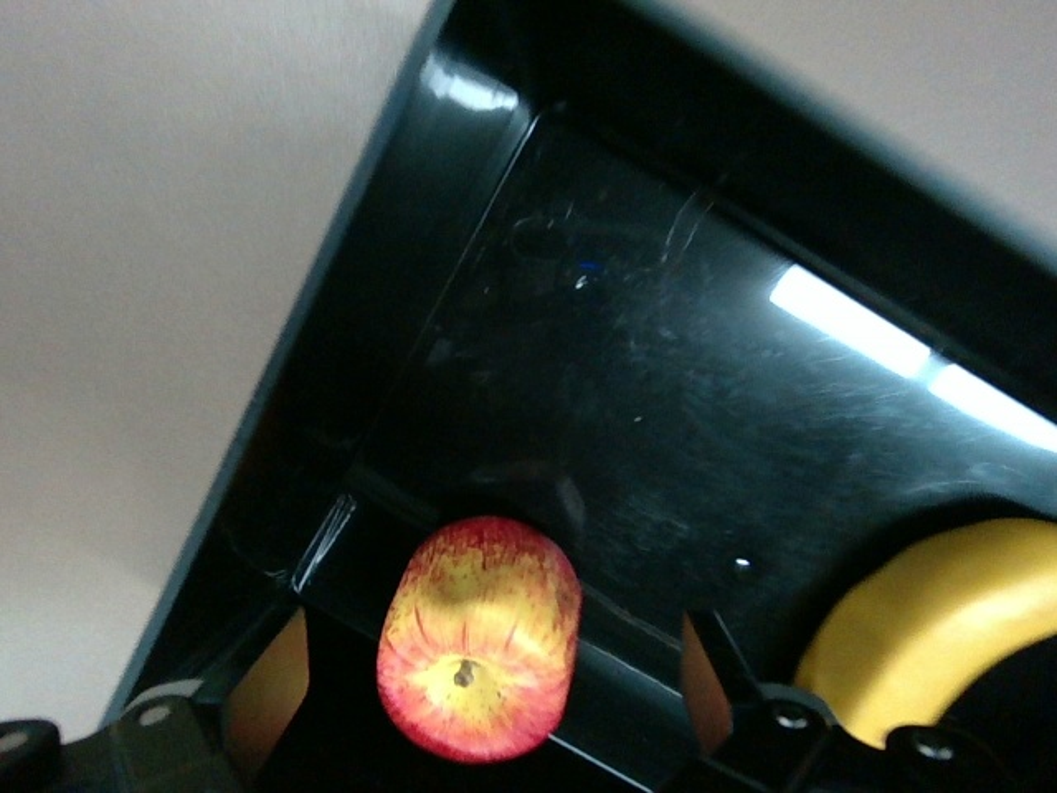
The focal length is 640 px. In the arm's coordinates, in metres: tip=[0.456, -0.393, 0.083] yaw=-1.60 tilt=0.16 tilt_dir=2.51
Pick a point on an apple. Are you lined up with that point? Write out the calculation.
Apple: at (479, 638)
Where the gripper would land: (513, 570)
Error right in the image ≈ -0.009 m
Error up in the image ≈ -0.015 m
Image right, in the arm's axes = (cos(yaw), sin(yaw)) = (cos(-1.60), sin(-1.60)) = (-0.029, -1.000)
Image up, in the arm's axes = (-sin(yaw), cos(yaw)) = (1.000, -0.029)
Move = error right × image right + error up × image up = -0.009 × (-0.029, -1.000) + (-0.015) × (1.000, -0.029) = (-0.015, 0.009) m
Target = tip + move = (0.456, -0.393) + (-0.015, 0.009) = (0.441, -0.384) m
Distance to move = √((-0.015)² + 0.009²) = 0.017 m
Lined up (within 0.02 m)? 0.017 < 0.02, so yes
